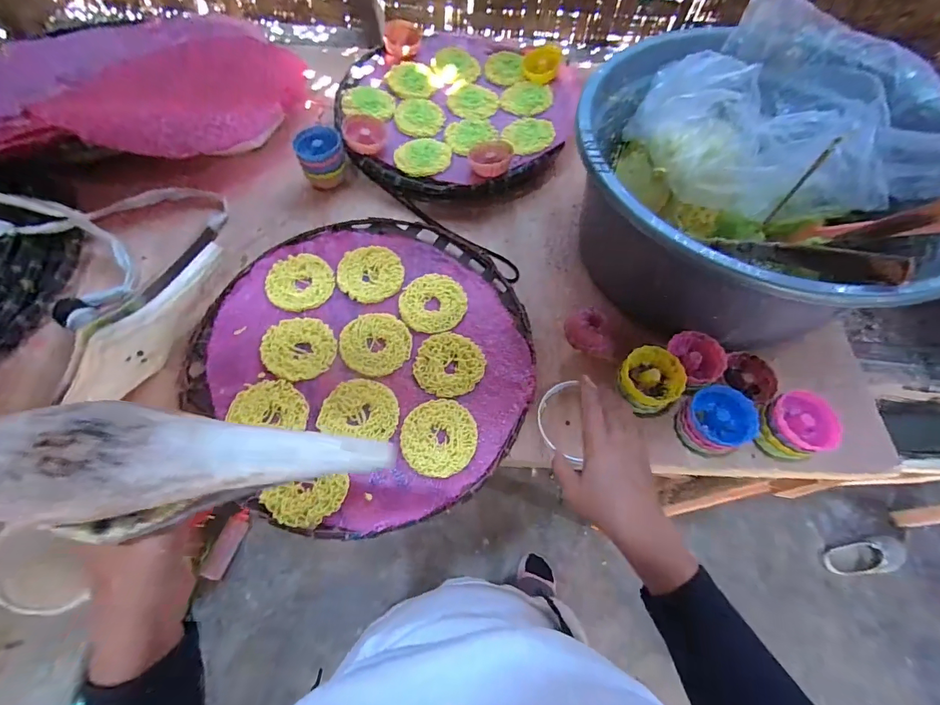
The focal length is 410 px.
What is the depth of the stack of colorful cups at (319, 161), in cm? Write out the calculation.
Edge pixels: (310, 126), (334, 188)
Real size ≈ 9.2 cm
Size in pixels = √((334 − 310)² + (188 − 126)²) = 66 px
Depth = focal length × real size ÷ size in pixels = 410 × 9.2 ÷ 66 = 57.2 cm
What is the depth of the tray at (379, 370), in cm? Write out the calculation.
Edge pixels: (183, 382), (535, 382)
Real size ≈ 40.6 cm
Size in pixels = 535 − 183 = 352 px
Depth = focal length × real size ÷ size in pixels = 410 × 40.6 ÷ 352 = 47.3 cm
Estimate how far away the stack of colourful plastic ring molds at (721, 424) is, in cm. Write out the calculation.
Edge pixels: (673, 419), (759, 419)
Real size ≈ 9.0 cm
Size in pixels = 759 − 673 = 86 px
Depth = focal length × real size ÷ size in pixels = 410 × 9.0 ÷ 86 = 42.9 cm
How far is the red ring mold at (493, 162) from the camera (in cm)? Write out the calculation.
Edge pixels: (468, 157), (512, 157)
Real size ≈ 6.2 cm
Size in pixels = 512 − 468 = 44 px
Depth = focal length × real size ÷ size in pixels = 410 × 6.2 ÷ 44 = 57.8 cm
